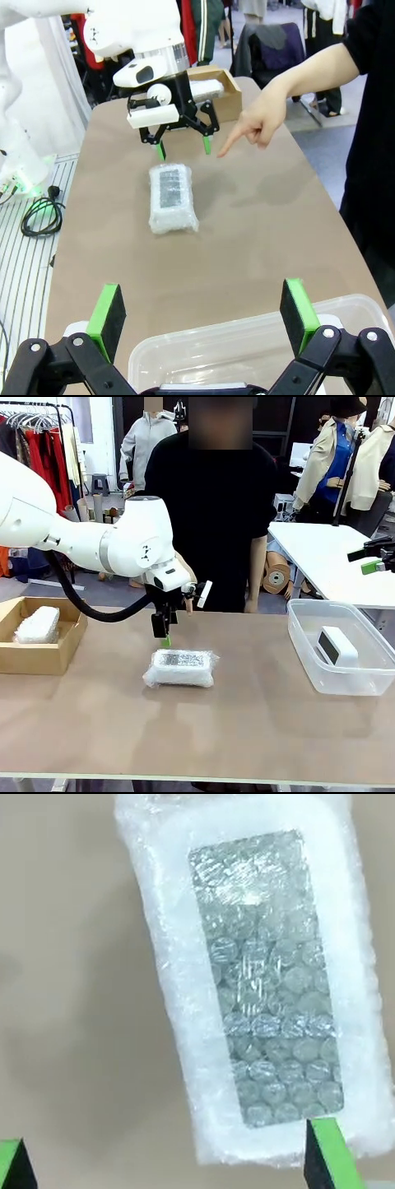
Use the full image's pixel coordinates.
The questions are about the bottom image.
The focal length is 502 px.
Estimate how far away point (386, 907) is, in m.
0.22
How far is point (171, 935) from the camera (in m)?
0.18
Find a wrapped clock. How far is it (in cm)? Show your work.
Position in the image: (261, 959)
Opposite edges: (157, 971), (371, 936)
Size in the image = √((371 − 157)² + (971 − 936)²) = 217 px
Physical size ≈ 8.0 cm
Depth = focal length × physical size ÷ size in the image = 502 × 8.0 ÷ 217 = 18.5 cm
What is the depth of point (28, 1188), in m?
0.14
